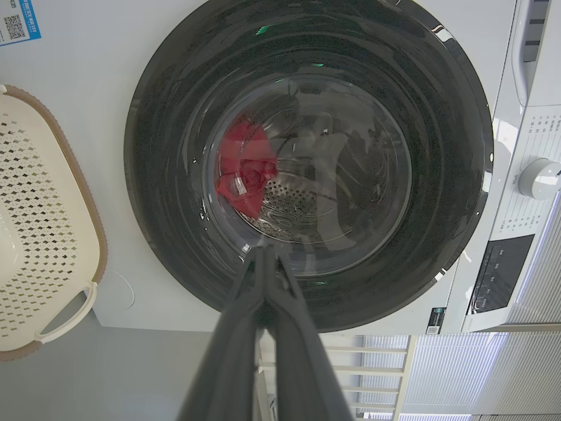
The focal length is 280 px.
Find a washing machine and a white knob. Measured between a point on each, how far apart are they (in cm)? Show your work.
Washing machine: pixel (420, 113), depth ≈ 31.9 cm
White knob: pixel (542, 177), depth ≈ 34.6 cm
Offset across the image ≈ 18.8 cm
Depth offset = 34.6 - 31.9 = 2.7 cm
Straight-line distance = sqrt(offset across the image^2 + depth offset^2) = sqrt(18.8^2 + 2.7^2) = 19.0 cm
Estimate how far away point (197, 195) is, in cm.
41.3
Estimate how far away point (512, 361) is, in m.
1.353
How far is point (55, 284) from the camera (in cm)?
39.6
